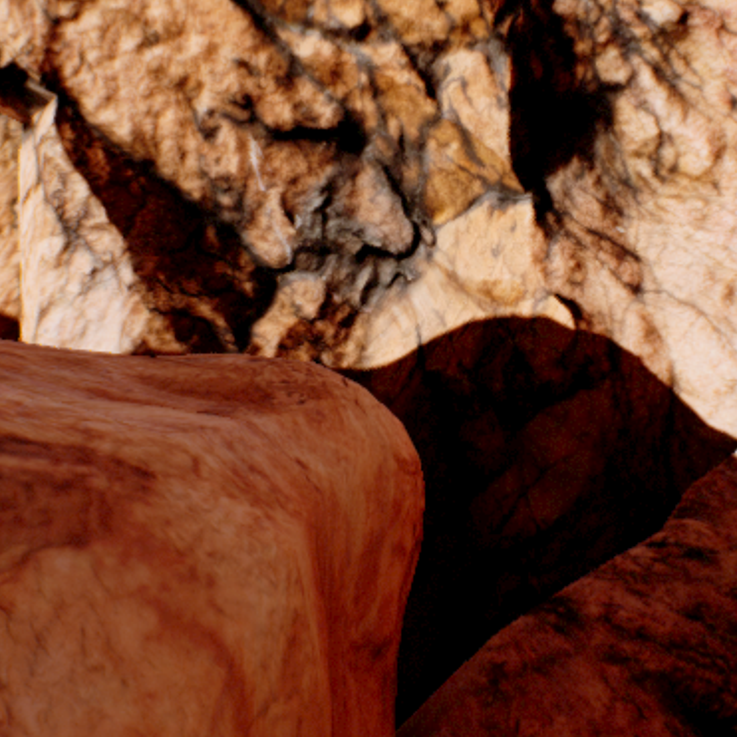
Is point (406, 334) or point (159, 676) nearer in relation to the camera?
point (159, 676)

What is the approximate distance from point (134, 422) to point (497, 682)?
6.23m

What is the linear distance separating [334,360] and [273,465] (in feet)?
38.7

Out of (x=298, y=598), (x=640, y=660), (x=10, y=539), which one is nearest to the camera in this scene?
(x=10, y=539)

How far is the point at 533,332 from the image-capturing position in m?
13.1

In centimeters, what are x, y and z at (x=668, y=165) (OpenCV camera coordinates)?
(702, -473, 1360)

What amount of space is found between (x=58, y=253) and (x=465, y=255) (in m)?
9.68

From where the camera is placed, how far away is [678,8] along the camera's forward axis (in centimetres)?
1267

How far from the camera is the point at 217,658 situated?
7.42 feet

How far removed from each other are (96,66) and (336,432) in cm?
1393

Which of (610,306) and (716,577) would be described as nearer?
(716,577)

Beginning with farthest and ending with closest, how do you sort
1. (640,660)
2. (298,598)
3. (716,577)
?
(716,577), (640,660), (298,598)

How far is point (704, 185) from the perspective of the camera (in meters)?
13.1

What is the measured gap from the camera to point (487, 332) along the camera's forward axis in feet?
46.3

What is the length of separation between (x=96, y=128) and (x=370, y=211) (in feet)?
23.7

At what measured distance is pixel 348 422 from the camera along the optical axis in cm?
692

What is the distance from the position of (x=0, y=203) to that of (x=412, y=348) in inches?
528

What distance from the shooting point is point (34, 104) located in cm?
1717

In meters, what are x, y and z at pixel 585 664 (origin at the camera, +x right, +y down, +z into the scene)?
(2.50, 3.29, 7.52)

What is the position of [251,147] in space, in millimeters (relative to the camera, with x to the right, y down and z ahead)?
(-2940, -5692, 16040)

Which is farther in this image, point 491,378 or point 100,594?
point 491,378

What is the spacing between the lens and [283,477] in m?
4.34

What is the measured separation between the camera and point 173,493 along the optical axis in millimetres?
2838
